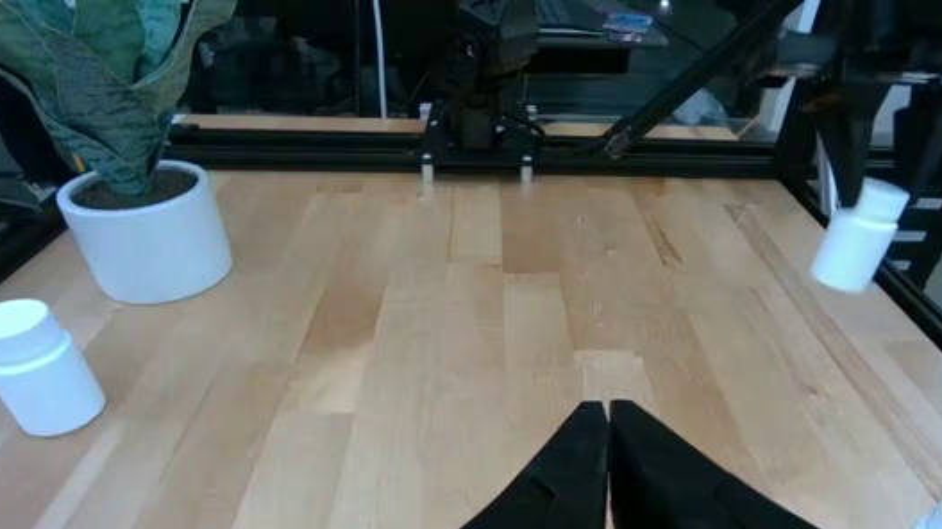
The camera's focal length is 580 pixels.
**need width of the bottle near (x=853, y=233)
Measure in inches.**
1.6

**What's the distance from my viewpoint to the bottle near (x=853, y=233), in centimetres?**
38.1

